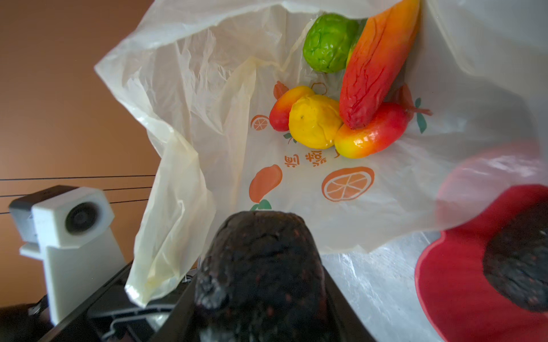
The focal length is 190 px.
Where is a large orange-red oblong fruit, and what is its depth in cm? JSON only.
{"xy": [387, 38], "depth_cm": 16.3}
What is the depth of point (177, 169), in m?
0.143
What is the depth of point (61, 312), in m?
0.130
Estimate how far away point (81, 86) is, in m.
0.427
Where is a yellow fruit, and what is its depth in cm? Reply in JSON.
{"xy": [314, 119], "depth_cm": 23.9}
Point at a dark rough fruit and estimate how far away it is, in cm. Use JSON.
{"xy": [242, 284], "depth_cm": 5.8}
